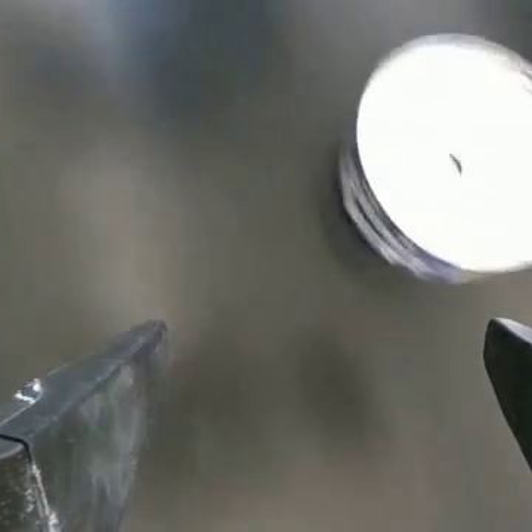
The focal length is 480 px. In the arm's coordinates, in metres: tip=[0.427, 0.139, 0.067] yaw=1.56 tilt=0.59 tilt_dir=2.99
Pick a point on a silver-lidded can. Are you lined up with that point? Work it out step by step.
Silver-lidded can: at (464, 176)
Spot straight below the gripper: (305, 358)
Offset right in the image ≈ 0.053 m
Offset up in the image ≈ 0.062 m
Image right, in the arm's axes = (cos(yaw), sin(yaw)) = (cos(1.56), sin(1.56)) = (0.011, 1.000)
Image up, in the arm's axes = (-sin(yaw), cos(yaw)) = (-1.000, 0.011)
Move = offset right × image right + offset up × image up = 0.053 × (0.011, 1.000) + 0.062 × (-1.000, 0.011) = (-0.061, 0.054) m
Target = tip + move = (0.427, 0.139) + (-0.061, 0.054) = (0.366, 0.193) m
Distance to move = √((-0.061)² + 0.054²) = 0.081 m
Lined up (within 0.02 m)? 0.081 ≥ 0.02, so no
